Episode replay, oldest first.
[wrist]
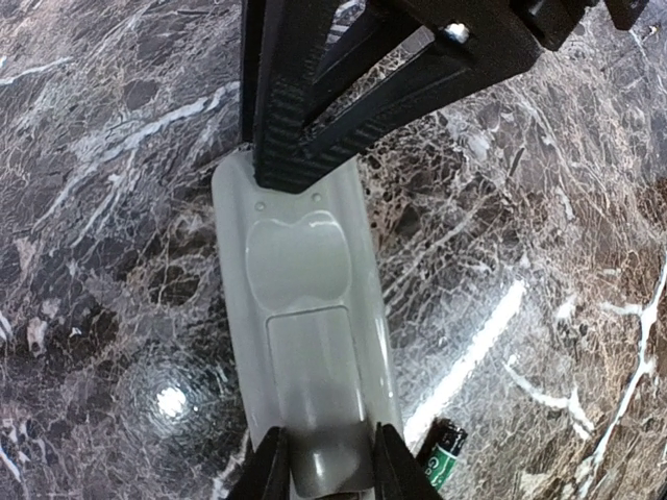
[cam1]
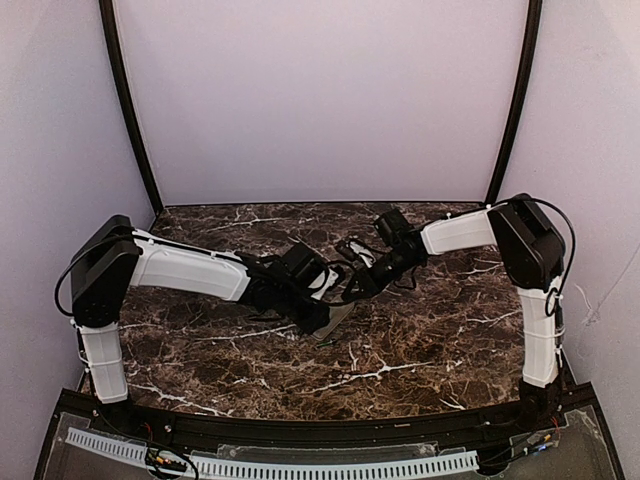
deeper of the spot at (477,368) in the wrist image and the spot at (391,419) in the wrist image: the spot at (477,368) in the wrist image
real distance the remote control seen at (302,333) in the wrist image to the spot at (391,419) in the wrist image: 3.9 cm
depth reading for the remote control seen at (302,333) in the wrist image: 9.9 cm
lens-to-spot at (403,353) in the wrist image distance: 12.3 cm
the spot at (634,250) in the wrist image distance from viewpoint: 13.6 cm
